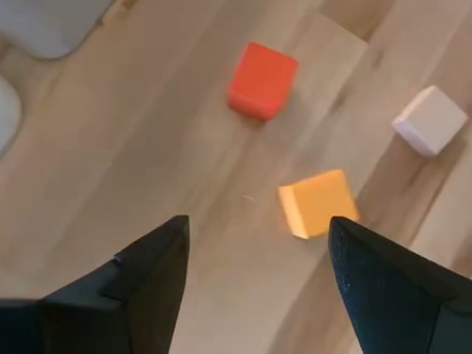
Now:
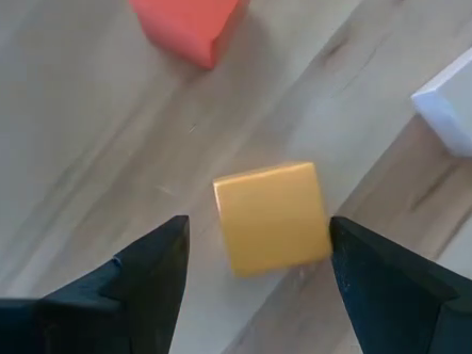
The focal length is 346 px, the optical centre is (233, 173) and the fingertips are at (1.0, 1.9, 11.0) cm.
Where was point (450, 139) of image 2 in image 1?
[418, 146]
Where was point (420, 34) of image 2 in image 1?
[390, 85]
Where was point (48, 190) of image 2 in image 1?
[179, 205]
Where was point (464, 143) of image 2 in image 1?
[426, 148]
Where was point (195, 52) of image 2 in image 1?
[263, 114]
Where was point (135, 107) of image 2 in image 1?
[225, 149]
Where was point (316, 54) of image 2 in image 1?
[331, 105]
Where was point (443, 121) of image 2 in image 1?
[412, 136]
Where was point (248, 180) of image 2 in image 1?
[302, 184]
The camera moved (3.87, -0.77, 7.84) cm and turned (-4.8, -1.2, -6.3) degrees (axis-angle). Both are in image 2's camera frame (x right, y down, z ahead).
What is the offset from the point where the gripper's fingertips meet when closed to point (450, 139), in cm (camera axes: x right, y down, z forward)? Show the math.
Match in image 1: (418, 146)
Lens distortion: small
Without the rotation = (418, 146) rotated by (4.8, 1.2, 6.3) degrees = (432, 138)
Shift in x = 432 - 450 = -18 px
Pixels from centre = 432 - 233 = 199 px
Depth = (focal length · move right - pixels from centre · move ahead) / shift = (346 · 3.87 - 199 · 7.84) / (-18) = (1339.02 - 1560.16) / (-18) = -221.14 / (-18) = 12.3 cm
Right of the camera = (x - centre x) · depth / focal length = (450 - 233) · 12.3 / 346 = 7.7 cm
Down from the camera = (y - centre y) · depth / focal length = (139 - 173) · 12.3 / 346 = -1.2 cm
From the fingertips = (right, down, depth) - fingertips = (7.7, -1.2, 12.3) - (1.0, 1.9, 11.0) = (6.7, -3.1, 1.3) cm
Would closing now pinch that exact spot? no
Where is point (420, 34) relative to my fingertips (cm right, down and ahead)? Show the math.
Match in image 1: (390, 85)
Lens distortion: small
Without the rotation = (390, 85) rotated by (4.8, 1.2, 6.3) degrees = (413, 71)
Shift in y = 71 - 34 = 37 px
Pixels from centre = 71 - 173 = -102 px
Depth = (focal length · move down - pixels from centre · move ahead) / shift = (346 · (-0.77) - (-102) · 7.84) / 37 = (-266.42 - (-799.68)) / 37 = 533.26 / 37 = 14.4 cm
Right of the camera ≈ 7.9 cm
Down from the camera ≈ -5.9 cm
From the fingertips = (right, down, depth) - fingertips = (7.9, -5.9, 14.4) - (1.0, 1.9, 11.0) = (6.9, -7.8, 3.4) cm
Would closing now pinch that exact spot? no
